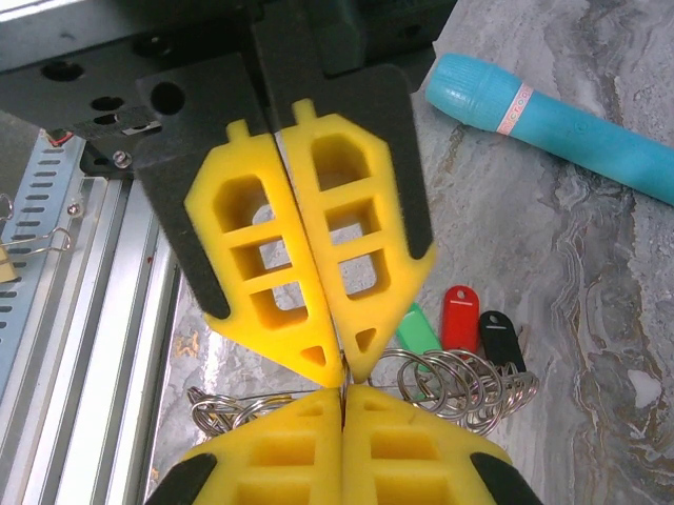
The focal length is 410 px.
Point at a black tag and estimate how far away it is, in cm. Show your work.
Pixel: (500, 337)
Edge pixels: (491, 310), (506, 366)
Apparent size = √((506 − 491)² + (366 − 310)²) = 58 px
True size ≈ 3.5 cm
Distance from the camera = focal length × true size / apparent size = 410 × 3.5 / 58 = 24.7 cm
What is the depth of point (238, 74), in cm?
7.5
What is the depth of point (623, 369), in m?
0.247
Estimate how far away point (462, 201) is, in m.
0.296
